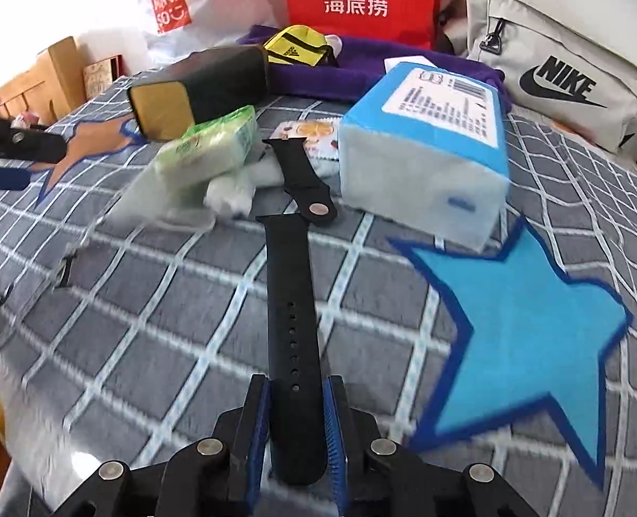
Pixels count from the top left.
### Under 1.2 in from the camera, point x=398, y=483? Write 1 for yes and 0 for no.
0

### Could you figure out which of point x=421, y=161 and point x=190, y=94 is farther away?
Point x=190, y=94.

### What depth would a depth sensor at the camera report for point x=357, y=327, in inches?
About 5.4 in.

### Find the real distance, not the image one, between point x=421, y=161 and point x=398, y=483. Give it in inches.
About 5.3 in.

### Report the depth value at point x=154, y=257. Give it in inches.
About 6.5 in.

### How far apart are point x=190, y=94 and point x=154, y=257 in real space, point to point, in inches?
About 5.5 in.

### How far from point x=435, y=270 is point x=357, y=327, in inches?
About 2.1 in.

